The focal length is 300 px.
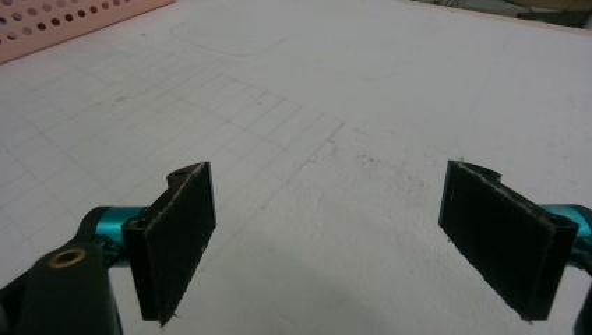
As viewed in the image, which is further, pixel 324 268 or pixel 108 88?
pixel 108 88

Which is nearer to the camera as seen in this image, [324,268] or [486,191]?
[486,191]

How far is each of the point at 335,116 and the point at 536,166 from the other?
0.136 metres

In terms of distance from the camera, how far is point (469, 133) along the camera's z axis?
0.711 ft

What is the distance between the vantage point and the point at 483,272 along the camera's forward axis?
0.270 feet

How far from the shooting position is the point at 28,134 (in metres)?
0.241

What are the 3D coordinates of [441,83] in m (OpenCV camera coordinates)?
(0.127, -0.073, 0.263)

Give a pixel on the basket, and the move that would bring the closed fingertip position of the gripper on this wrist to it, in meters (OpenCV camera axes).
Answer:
(70, 21), offset (-0.278, -0.180, 0.247)

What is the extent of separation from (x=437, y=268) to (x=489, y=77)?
0.665ft

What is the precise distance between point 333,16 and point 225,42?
0.140 meters

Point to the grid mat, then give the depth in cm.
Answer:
[314,126], 22.8 cm

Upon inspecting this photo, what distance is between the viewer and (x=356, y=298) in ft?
0.465

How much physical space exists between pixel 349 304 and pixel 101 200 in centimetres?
16.2

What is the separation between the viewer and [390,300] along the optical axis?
0.140 m

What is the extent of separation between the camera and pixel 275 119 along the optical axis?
9.29 inches

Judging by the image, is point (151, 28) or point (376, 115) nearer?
point (376, 115)

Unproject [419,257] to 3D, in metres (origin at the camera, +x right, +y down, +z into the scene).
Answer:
(0.063, 0.046, 0.154)

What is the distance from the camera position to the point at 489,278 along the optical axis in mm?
80

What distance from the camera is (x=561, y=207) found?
0.243ft
